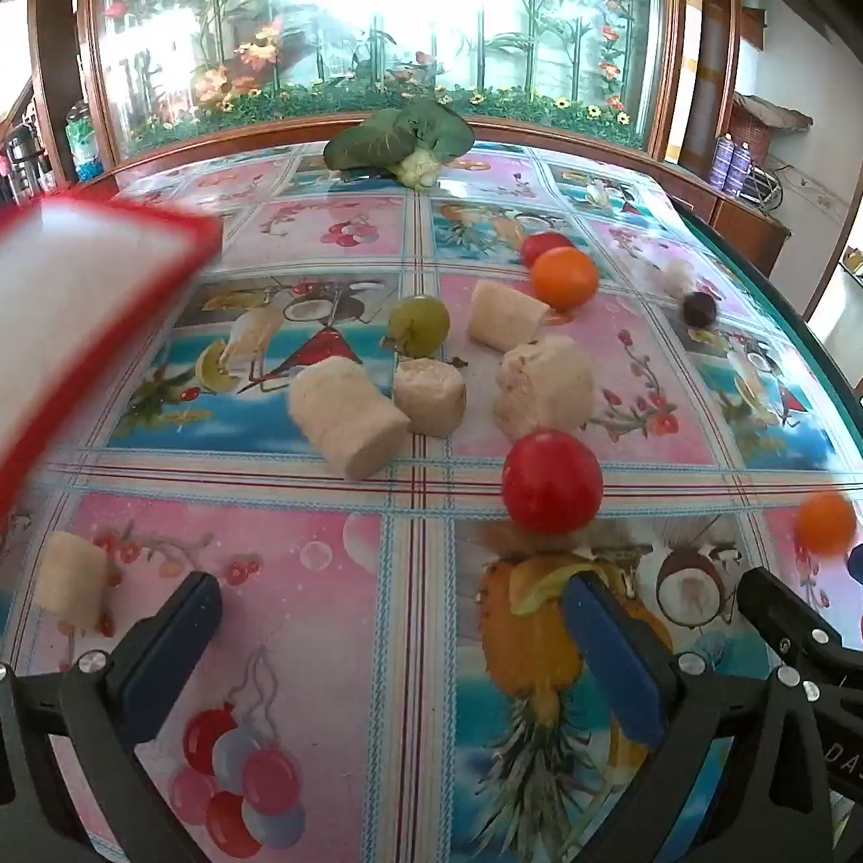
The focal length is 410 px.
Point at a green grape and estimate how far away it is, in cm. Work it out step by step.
Pixel: (418, 323)
Endpoints: (388, 322), (448, 332)
Span in pixels = √((448 − 388)² + (332 − 322)²) = 61 px
Real span ≈ 2.4 cm
Depth = focal length × real span ÷ span in pixels = 410 × 2.4 ÷ 61 = 16.1 cm
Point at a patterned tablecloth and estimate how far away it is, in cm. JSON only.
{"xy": [331, 585], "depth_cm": 11.2}
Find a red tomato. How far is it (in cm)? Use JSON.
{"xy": [551, 481], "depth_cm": 10.6}
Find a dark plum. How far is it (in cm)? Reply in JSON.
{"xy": [700, 307], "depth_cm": 18.8}
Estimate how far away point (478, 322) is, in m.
0.157
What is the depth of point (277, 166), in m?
0.367
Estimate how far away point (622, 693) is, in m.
0.067
